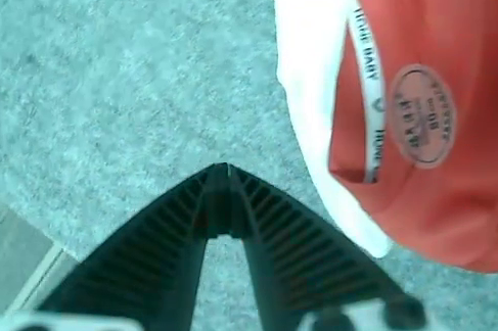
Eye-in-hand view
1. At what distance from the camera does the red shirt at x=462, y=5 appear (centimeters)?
about 16.4 centimeters
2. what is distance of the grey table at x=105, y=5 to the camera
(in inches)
about 9.1 inches
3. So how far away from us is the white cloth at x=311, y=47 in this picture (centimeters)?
about 19.5 centimeters
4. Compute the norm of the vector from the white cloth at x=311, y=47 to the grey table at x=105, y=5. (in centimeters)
about 10.8 centimeters
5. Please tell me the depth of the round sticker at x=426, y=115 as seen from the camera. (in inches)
about 6.4 inches
